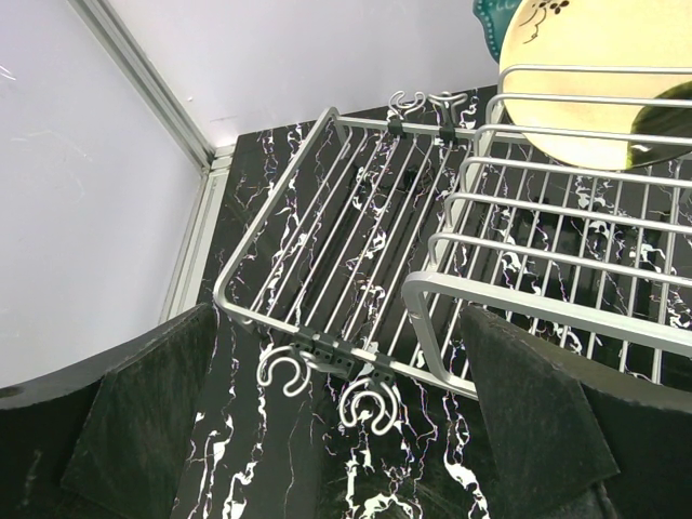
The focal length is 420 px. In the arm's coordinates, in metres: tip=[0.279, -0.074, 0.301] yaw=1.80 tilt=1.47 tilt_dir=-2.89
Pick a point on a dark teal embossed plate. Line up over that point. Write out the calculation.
Dark teal embossed plate: pixel (493, 24)
Where the gripper would land: (426, 460)
Offset right in the image ≈ 0.098 m
Offset up in the image ≈ 0.243 m
Image right, in the arm's axes = (cos(yaw), sin(yaw)) = (cos(1.80), sin(1.80)) = (-0.227, 0.974)
Image up, in the arm's axes = (-sin(yaw), cos(yaw)) = (-0.974, -0.227)
Move = offset right × image right + offset up × image up = 0.098 × (-0.227, 0.974) + 0.243 × (-0.974, -0.227) = (-0.259, 0.040) m
Target = tip + move = (0.279, -0.074) + (-0.259, 0.040) = (0.020, -0.034) m
Length of the move = √((-0.259)² + 0.040²) = 0.262 m
Already lined up (within 0.02 m)? 0.262 ≥ 0.02, so no
